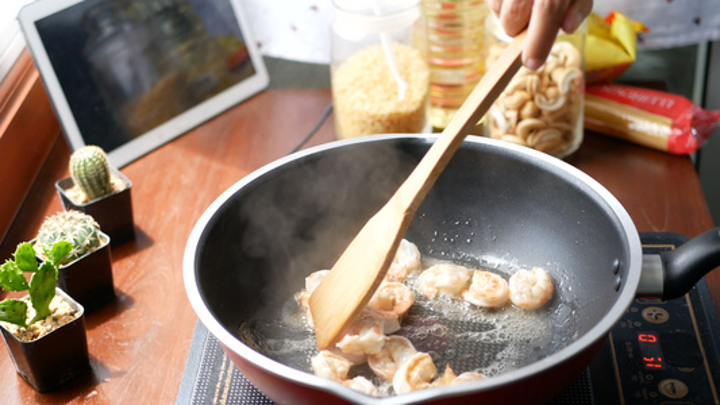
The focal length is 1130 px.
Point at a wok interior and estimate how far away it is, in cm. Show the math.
Position in the image: (443, 227)
Edge pixels: (204, 231), (618, 227)
Size in pixels = √((618 - 204)² + (231 - 227)²) = 414 px
Real size ≈ 29.6 cm
Depth = focal length · real size / size in pixels = 1130 · 29.6 / 414 = 80.8 cm
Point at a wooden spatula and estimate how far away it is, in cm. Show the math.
Position in the image: (399, 213)
Edge pixels: (318, 346), (523, 33)
Size in pixels = √((523 - 318)² + (346 - 33)²) = 374 px
Real size ≈ 24.2 cm
Depth = focal length · real size / size in pixels = 1130 · 24.2 / 374 = 73.1 cm
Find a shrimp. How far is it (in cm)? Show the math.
Position in the image: (443, 280)
Edge pixels: (420, 285), (470, 274)
Size in pixels = √((470 - 420)² + (285 - 274)²) = 51 px
Real size ≈ 3.6 cm
Depth = focal length · real size / size in pixels = 1130 · 3.6 / 51 = 79.8 cm
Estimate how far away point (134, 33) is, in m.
0.958
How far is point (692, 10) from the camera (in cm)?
103.5
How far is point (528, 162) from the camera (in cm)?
78.7
